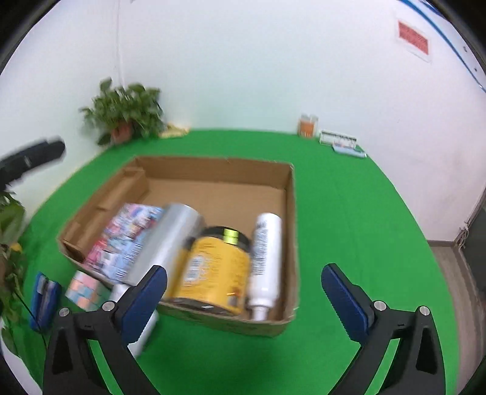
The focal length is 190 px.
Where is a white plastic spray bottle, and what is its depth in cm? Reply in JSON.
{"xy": [265, 258], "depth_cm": 27.3}
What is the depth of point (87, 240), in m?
0.29
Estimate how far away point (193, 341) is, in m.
0.24
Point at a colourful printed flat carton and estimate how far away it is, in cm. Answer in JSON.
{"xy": [124, 237], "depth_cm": 32.9}
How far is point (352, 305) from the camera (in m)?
0.07
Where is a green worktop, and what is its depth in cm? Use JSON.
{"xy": [349, 219], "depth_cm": 44.1}
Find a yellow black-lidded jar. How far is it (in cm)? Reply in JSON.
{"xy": [212, 270], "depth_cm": 21.4}
